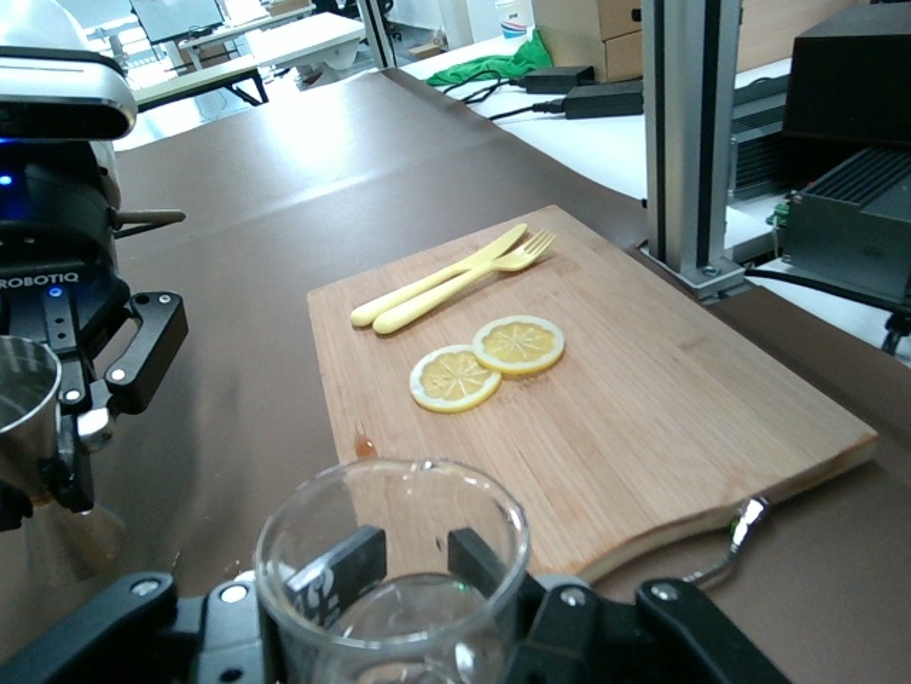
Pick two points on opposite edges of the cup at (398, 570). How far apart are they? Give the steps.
Real span: about 5.6 cm
Edges: (255, 570), (525, 570)
Span in pixels = 525 - 255 = 270 px
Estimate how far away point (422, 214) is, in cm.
59.9
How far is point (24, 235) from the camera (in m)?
0.247
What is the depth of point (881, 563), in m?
0.221
